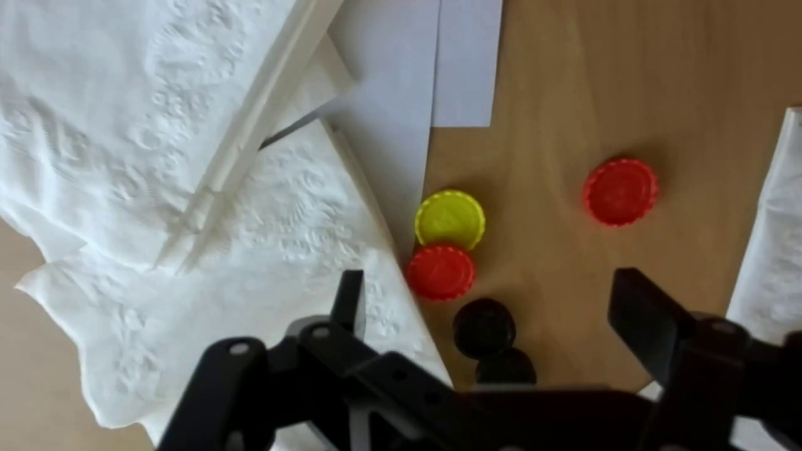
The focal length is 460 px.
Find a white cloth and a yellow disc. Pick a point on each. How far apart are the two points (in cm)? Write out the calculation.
White cloth: at (302, 229), depth: about 19.9 cm
Yellow disc: at (449, 218), depth: about 20.8 cm
Difference across the image: about 6.5 cm
Depth difference = 20.8 - 19.9 = 0.9 cm
Distance = sqrt(difference across the image^2 + depth difference^2) = sqrt(6.5^2 + 0.9^2) = 6.6 cm
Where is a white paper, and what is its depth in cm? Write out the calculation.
Pixel: (468, 30)
Edge pixels: (437, 60), (496, 65)
Size in pixels = sqrt((496 - 437)^2 + (65 - 60)^2) = 59 px
Actual size: about 2.4 cm
Distance = focal length * actual size / size in pixels = 460 * 2.4 / 59 = 18.7 cm
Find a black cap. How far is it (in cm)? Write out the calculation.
Pixel: (483, 320)
Edge pixels: (454, 338), (512, 318)
Size in pixels = sqrt((512 - 454)^2 + (338 - 318)^2) = 61 px
Actual size: about 3.0 cm
Distance = focal length * actual size / size in pixels = 460 * 3.0 / 61 = 22.6 cm
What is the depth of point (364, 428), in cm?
9.7
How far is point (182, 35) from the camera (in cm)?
16.2
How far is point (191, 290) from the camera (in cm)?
20.7
